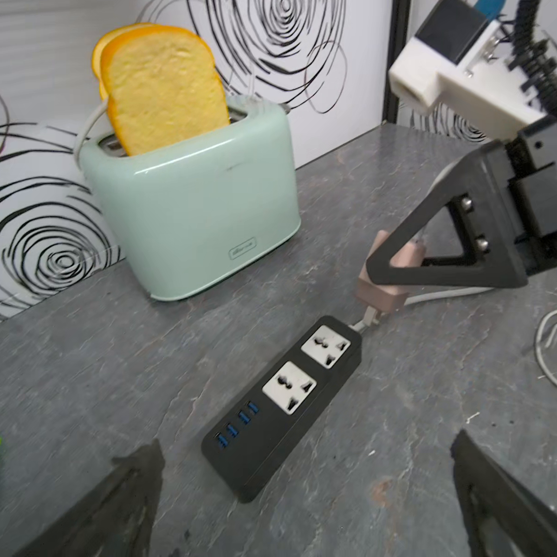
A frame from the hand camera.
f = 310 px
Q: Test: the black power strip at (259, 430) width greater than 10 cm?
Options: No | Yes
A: No
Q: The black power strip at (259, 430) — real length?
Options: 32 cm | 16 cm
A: 16 cm
